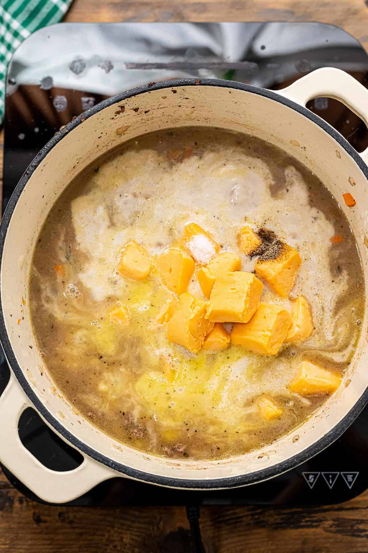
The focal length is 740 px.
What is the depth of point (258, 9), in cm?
49.8
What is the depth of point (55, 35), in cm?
48.2
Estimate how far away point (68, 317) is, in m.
0.478
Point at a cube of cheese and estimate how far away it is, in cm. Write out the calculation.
Position in the image: (263, 329)
Edge pixels: (233, 343), (289, 314)
Span in pixels = √((289 − 233)² + (343 − 314)²) = 63 px
True span ≈ 3.9 cm
Distance from the camera = focal length × true span ÷ span in pixels = 740 × 3.9 ÷ 63 = 45.8 cm
